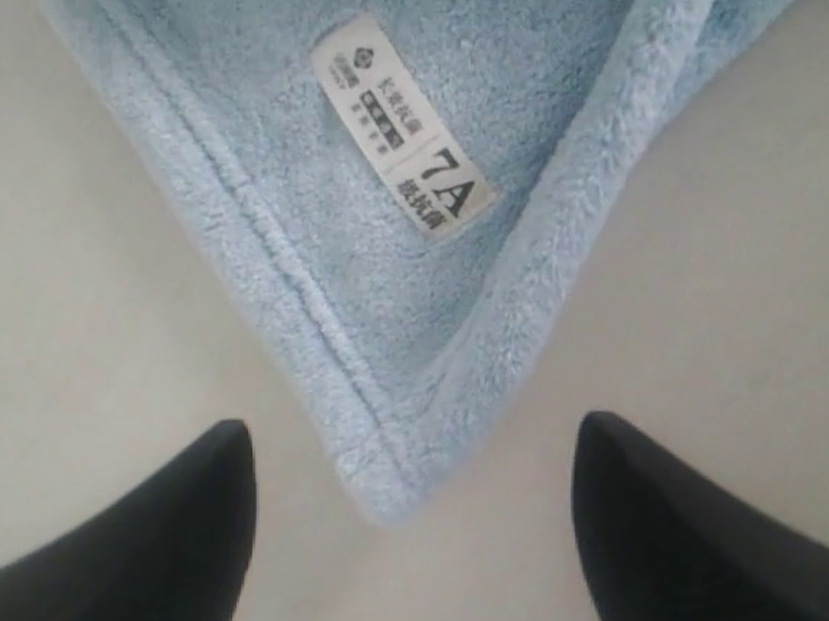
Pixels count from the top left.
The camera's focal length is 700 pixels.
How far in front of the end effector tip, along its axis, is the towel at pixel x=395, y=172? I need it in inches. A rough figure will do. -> 3 in
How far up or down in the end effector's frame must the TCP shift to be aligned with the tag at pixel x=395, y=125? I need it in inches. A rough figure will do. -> up: 2 in
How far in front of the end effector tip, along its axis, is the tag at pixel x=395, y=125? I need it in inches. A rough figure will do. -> 3 in
